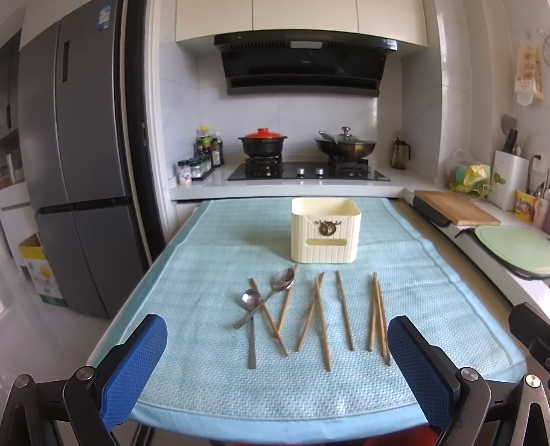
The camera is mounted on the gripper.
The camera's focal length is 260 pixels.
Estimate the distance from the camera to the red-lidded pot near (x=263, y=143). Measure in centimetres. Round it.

The depth is 125 cm.

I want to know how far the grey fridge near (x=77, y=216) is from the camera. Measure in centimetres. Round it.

111 cm, roughly.

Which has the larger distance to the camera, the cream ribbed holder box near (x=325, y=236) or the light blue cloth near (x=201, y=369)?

It's the cream ribbed holder box.

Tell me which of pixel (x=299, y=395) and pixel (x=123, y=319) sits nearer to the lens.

That's pixel (x=299, y=395).

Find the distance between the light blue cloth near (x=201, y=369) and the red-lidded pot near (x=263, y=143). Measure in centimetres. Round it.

My estimate is 110 cm.

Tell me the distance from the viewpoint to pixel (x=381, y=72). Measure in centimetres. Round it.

That's 123 cm.

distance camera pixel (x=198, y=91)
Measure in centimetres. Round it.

About 143 cm from the camera.

